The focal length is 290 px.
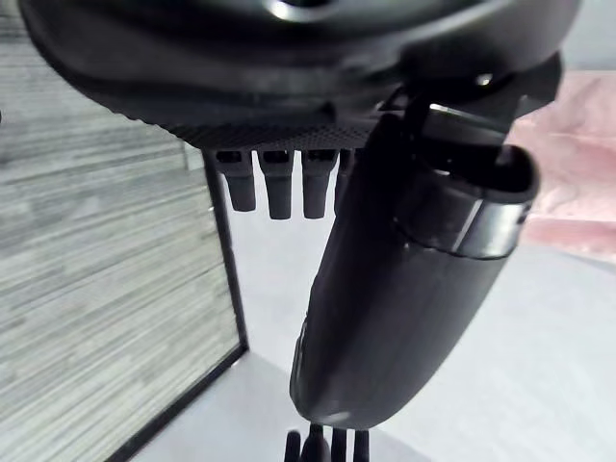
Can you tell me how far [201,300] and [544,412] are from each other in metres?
1.001

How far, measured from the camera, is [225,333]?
117.5 cm

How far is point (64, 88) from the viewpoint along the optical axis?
1.905ft

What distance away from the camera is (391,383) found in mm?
65

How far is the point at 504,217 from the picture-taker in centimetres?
4.4

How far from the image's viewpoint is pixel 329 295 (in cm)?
6.1

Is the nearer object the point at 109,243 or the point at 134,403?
the point at 109,243

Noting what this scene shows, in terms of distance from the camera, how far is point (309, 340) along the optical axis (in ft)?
0.232

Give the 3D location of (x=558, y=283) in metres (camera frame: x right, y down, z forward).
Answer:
(0.425, 0.076, 0.523)

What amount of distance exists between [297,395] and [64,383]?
944mm

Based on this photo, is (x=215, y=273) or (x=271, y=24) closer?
(x=271, y=24)

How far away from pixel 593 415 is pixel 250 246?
954 mm

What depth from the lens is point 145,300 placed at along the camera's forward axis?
84.4 cm

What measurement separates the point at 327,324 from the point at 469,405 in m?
0.880

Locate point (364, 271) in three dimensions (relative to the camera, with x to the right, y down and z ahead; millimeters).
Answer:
(8, 6, 54)

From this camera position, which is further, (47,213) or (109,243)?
(109,243)

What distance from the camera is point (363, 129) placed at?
6.7 centimetres

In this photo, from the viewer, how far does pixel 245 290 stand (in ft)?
3.660

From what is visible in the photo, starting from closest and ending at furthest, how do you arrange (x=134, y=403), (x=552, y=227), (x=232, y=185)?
(x=232, y=185) → (x=552, y=227) → (x=134, y=403)

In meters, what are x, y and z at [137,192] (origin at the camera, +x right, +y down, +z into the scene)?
(-0.472, -0.126, 0.751)

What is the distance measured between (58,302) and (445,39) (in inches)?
34.98

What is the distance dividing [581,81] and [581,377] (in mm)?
540

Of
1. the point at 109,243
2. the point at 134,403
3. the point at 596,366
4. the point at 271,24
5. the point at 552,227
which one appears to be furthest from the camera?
the point at 134,403
